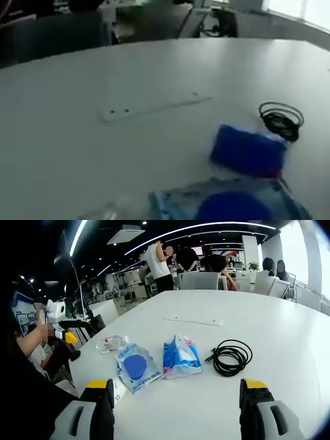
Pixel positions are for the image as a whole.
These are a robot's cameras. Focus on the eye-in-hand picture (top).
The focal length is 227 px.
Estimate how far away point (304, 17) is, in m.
2.152
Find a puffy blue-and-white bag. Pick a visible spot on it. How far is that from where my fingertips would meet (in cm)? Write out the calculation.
Where the fingertips would meet: at (191, 209), depth: about 12.4 cm
Puffy blue-and-white bag: at (248, 150), depth: about 39.7 cm
Ahead = object depth - fingertip depth = 39.7 - 12.4 = 27.3 cm
Right of the fingertips: about 9.6 cm
Down from the fingertips: about 0.1 cm
Distance = sqrt(ahead^2 + right^2 + down^2) = sqrt(27.3^2 + 9.6^2 + 0.1^2) = 28.9 cm
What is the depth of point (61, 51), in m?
0.964
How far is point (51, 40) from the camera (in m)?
0.926
